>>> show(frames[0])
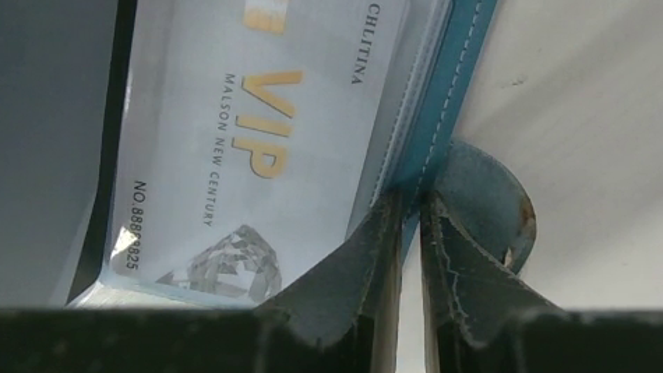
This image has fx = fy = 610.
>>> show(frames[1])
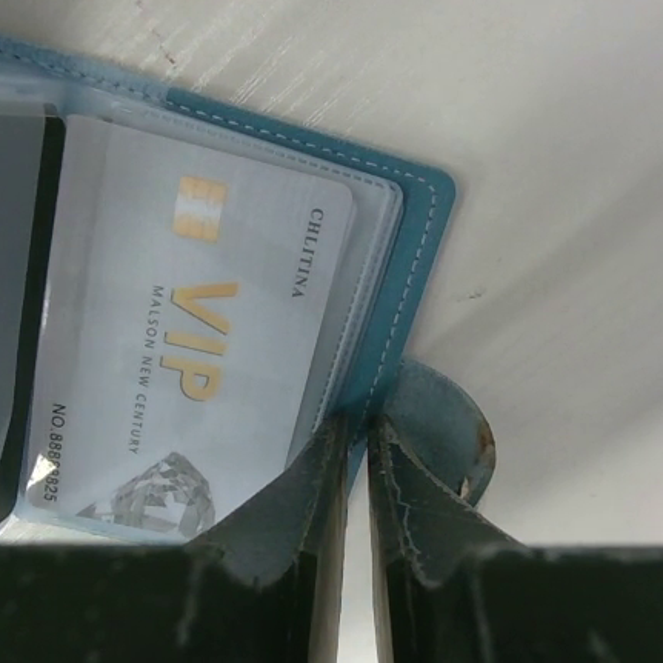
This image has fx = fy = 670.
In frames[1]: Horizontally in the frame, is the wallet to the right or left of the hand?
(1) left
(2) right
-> 1
